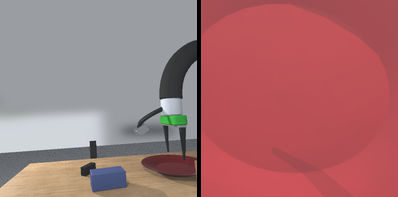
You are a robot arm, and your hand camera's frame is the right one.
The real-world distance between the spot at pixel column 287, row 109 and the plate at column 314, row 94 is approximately 18 millimetres.
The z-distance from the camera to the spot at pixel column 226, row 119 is 142 millimetres.
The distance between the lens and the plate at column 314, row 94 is 128 millimetres.
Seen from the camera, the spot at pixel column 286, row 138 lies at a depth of 148 millimetres.
